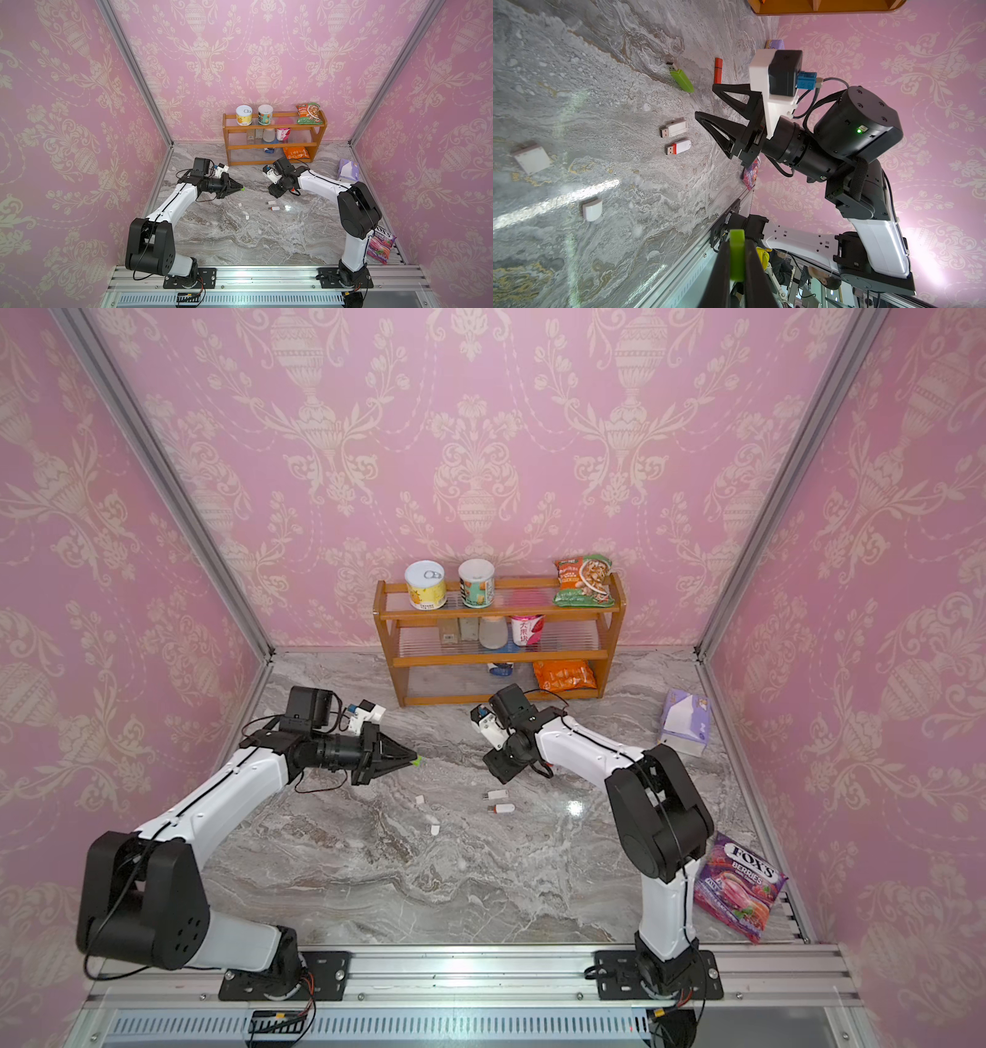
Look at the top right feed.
Operator: Which one is closer to the lens, the square white drive at (674, 127) or the rounded white cap at (592, 209), in this image?
Robot: The rounded white cap
Operator: Which one is closer to the lens, the red collar at (675, 149) or the surface at (546, 132), in this image?
Robot: The surface at (546, 132)
Operator: Which one is closer to the lens, the surface at (859, 58) or the square white cap at (533, 159), in this image?
Robot: The square white cap at (533, 159)
Operator: Which one is closer to the lens, the surface at (760, 168) or the surface at (653, 89), in this image?
Robot: The surface at (653, 89)
Operator: Which one is closer to the lens, the surface at (779, 96) or the surface at (933, 36), in this image?
Robot: The surface at (779, 96)
